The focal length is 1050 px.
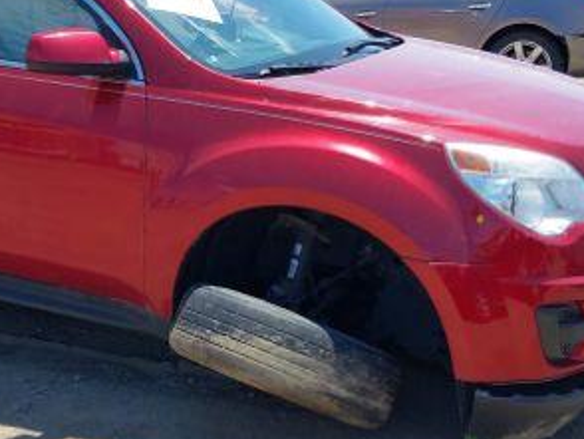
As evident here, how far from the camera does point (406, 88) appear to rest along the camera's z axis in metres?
3.81

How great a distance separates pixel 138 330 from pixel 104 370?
1.56 feet

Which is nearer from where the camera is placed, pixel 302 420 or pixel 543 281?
pixel 543 281

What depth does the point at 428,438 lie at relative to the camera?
3.88 m

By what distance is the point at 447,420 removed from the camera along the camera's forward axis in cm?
402

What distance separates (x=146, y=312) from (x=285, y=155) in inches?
34.2

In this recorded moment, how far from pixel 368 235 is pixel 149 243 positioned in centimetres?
79

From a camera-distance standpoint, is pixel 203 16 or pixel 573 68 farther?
pixel 573 68

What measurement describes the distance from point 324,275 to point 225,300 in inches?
21.4

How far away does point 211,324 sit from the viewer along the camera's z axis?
3.58 metres

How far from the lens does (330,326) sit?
3926 millimetres

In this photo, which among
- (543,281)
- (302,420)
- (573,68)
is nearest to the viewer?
(543,281)

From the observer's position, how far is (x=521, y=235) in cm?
336

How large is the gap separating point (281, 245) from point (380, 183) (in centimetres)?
76

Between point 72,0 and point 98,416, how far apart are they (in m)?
1.58

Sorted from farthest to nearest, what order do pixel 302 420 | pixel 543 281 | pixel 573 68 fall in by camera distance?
pixel 573 68
pixel 302 420
pixel 543 281

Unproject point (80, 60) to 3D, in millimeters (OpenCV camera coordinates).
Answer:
(-739, -556, 3621)

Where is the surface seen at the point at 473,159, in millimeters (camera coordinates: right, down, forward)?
(573, -191, 3411)

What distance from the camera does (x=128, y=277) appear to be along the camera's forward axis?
12.8 ft

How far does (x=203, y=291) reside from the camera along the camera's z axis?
3662mm

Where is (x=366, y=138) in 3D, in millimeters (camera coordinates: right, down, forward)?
(241, -267, 3478)

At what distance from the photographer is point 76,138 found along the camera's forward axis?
151 inches
